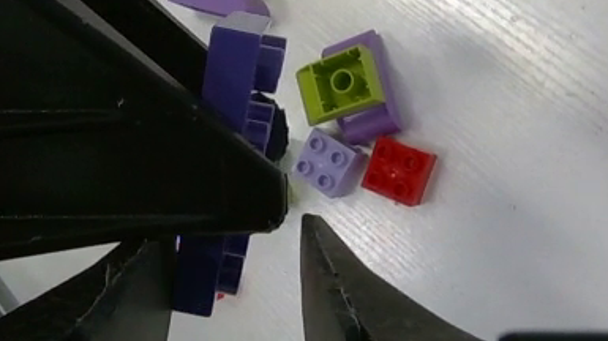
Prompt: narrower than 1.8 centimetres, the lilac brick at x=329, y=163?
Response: no

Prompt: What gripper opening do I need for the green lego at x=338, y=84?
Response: 4.6 centimetres

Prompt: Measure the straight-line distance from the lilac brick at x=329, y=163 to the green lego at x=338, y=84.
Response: 4.9 centimetres

